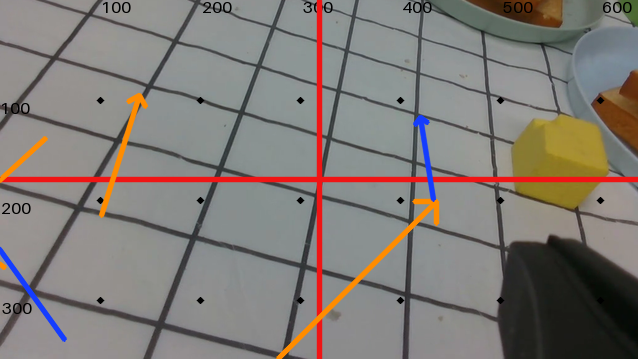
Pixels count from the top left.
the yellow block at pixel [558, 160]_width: 5.1cm
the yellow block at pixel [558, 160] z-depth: 28.7cm
